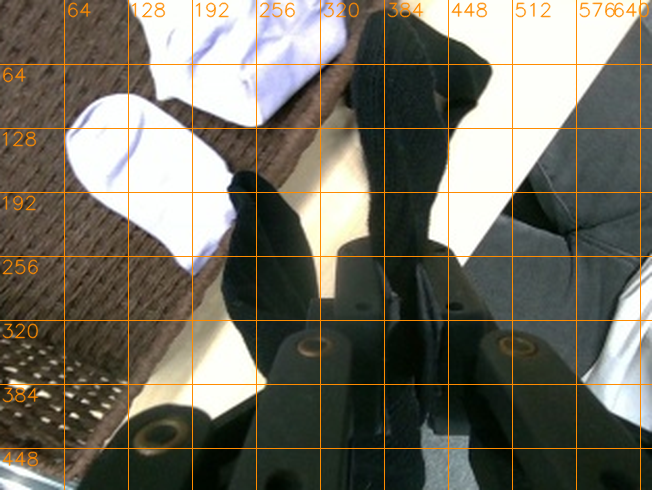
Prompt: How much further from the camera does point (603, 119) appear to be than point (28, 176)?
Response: 119 millimetres more distance.

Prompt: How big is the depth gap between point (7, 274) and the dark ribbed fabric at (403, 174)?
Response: by 270 millimetres

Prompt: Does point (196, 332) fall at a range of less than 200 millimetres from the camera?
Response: no

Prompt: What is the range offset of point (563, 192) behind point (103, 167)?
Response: Looks like 178 millimetres.

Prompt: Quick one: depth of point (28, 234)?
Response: 355 millimetres from the camera.

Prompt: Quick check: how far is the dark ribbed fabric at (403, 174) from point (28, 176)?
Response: I'd say 352 millimetres.

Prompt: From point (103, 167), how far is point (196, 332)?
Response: Roughly 149 millimetres.

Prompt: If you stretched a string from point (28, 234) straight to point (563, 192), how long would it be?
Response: It's about 541 millimetres.

